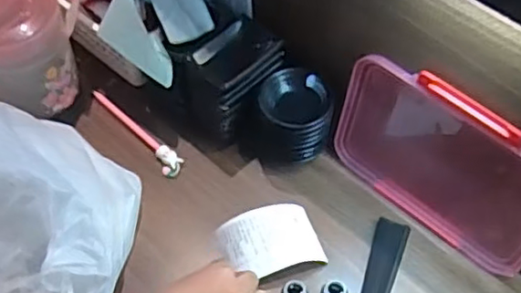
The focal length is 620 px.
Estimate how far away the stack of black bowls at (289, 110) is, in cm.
72.2
